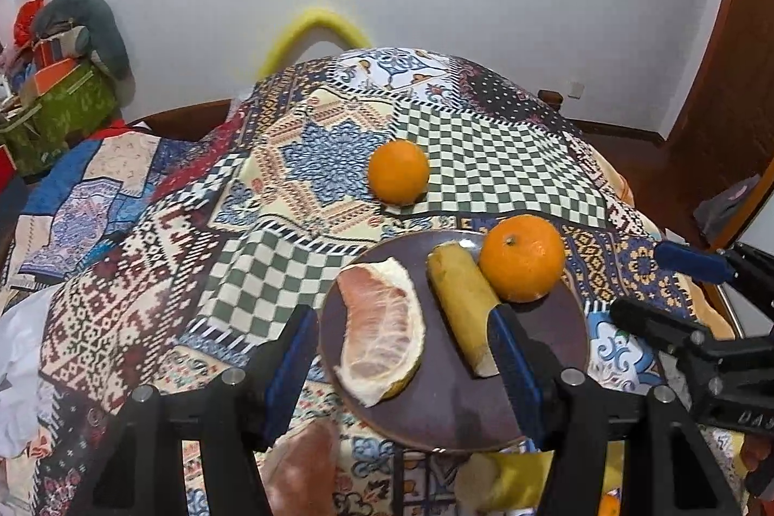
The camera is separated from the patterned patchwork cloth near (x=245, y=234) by 26.9 cm.
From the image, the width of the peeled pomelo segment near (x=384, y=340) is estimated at 5.1 cm.
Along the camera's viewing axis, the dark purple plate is 18.5 cm out.
